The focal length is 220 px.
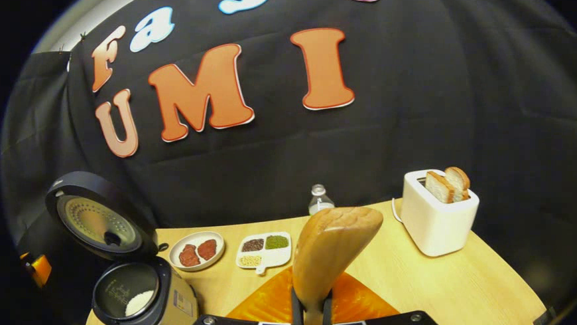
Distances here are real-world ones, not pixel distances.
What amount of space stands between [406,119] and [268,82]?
464 millimetres

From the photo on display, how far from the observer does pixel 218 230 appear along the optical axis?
730mm

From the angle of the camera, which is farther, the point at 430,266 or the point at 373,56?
the point at 373,56

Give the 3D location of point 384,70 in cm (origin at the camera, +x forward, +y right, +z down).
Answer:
(57.0, 30.0, -33.8)

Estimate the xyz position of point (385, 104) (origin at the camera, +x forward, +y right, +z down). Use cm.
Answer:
(60.5, 30.7, -21.4)

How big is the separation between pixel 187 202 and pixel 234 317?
80.4cm

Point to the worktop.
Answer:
(479, 298)

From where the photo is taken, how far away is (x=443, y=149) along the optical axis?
63.2 cm

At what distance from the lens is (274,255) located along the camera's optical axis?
51.5 cm

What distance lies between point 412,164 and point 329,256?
72.1cm

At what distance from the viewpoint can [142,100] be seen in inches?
24.86

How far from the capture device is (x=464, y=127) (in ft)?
1.949

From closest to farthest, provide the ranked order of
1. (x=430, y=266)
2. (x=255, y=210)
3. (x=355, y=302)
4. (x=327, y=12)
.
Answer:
(x=355, y=302) → (x=430, y=266) → (x=327, y=12) → (x=255, y=210)

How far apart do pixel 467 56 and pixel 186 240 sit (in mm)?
1315

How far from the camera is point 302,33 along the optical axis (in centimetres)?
54.5

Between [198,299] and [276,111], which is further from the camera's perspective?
[276,111]

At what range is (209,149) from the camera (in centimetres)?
69.1

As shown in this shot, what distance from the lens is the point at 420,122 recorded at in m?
0.611
